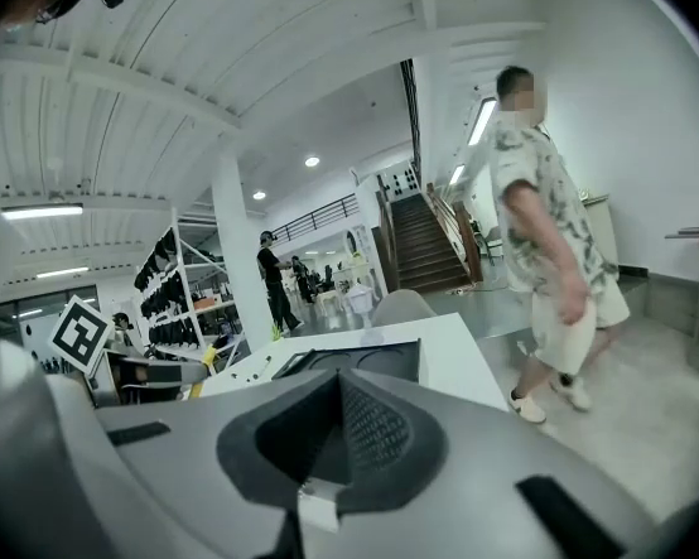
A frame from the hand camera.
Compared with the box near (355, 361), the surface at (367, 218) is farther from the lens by 3.0 m.
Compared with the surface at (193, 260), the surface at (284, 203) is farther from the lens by 6.2 m.
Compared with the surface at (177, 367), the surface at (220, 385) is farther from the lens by 0.3 m.
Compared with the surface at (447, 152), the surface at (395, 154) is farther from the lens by 3.6 m.
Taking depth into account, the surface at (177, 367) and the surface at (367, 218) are 3.4 m apart.
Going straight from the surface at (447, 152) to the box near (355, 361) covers 4.7 m.
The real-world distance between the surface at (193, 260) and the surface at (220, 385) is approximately 1.8 m.
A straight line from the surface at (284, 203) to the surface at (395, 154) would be 5.3 m long.
